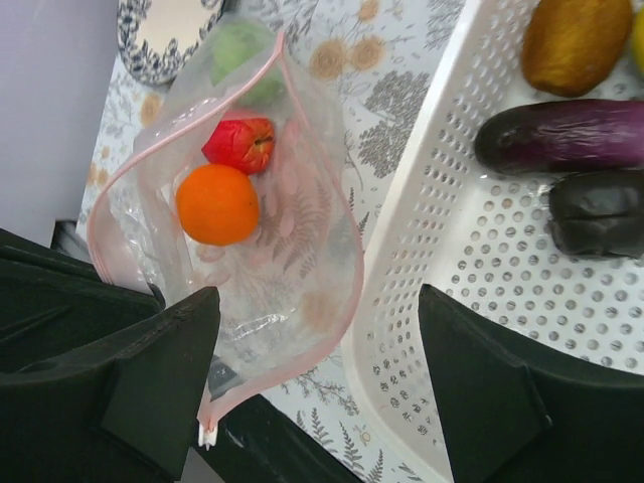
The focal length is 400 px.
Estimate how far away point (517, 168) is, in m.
0.25
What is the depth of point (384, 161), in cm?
33.9
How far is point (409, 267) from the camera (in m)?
0.28
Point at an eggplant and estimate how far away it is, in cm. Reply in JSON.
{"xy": [585, 135], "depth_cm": 22.0}
